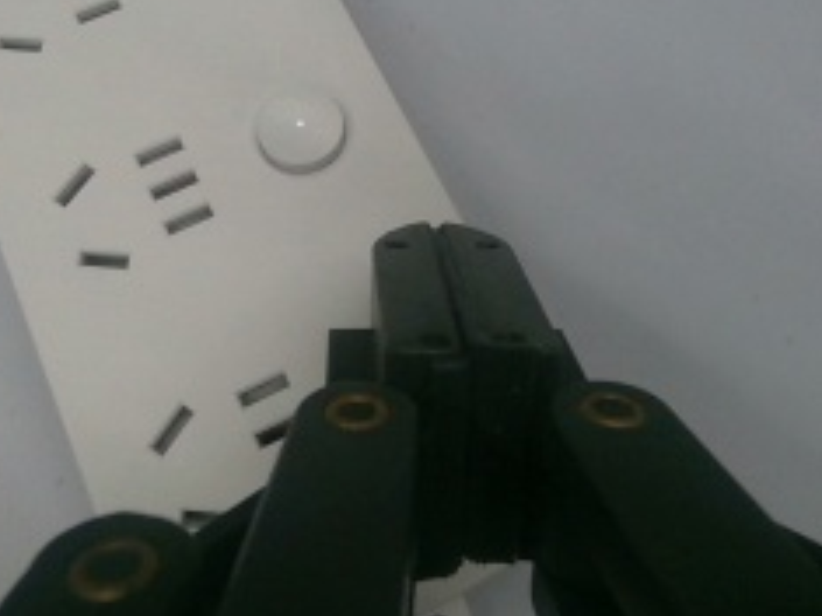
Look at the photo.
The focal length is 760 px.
Q1. Planning a pinch grasp on the round button at (299,131): how wide is it? Answer in a sentence.
A1. In reality, the round button at (299,131) is 14mm wide.

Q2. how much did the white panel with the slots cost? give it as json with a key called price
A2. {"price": "can't tell from the photo"}

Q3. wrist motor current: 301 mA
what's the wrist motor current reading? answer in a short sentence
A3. the wrist motor current is 301 mA.

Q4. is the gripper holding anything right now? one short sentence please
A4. it doesn't look like it's holding anything, since its jaws are closed together.

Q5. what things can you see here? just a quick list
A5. black gripper, white panel with slots and a round button, plain greyish surface

